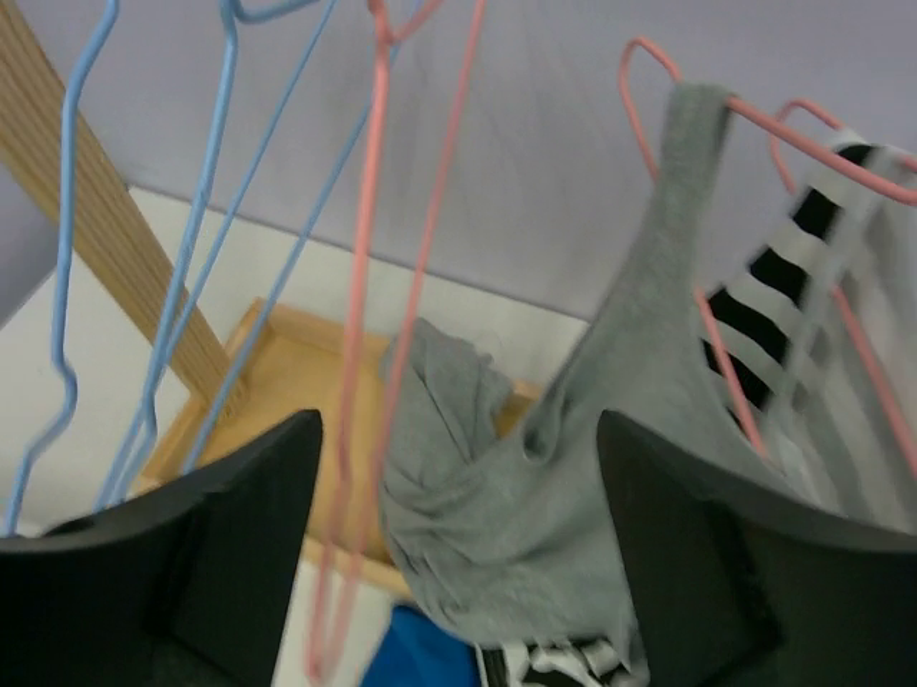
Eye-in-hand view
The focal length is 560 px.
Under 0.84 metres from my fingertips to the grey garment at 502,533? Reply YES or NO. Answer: YES
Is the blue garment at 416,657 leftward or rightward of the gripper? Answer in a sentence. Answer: For alignment with the blue garment at 416,657, the direction of travel is left.
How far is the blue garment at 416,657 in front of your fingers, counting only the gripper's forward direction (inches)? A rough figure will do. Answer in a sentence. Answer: Along the tool axis, the blue garment at 416,657 sits beyond the tool tip by 1 inch.
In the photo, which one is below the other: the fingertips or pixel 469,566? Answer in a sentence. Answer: In the photo, pixel 469,566 is below the fingertips.
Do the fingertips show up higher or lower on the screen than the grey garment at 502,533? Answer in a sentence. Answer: The fingertips are higher in the photo.
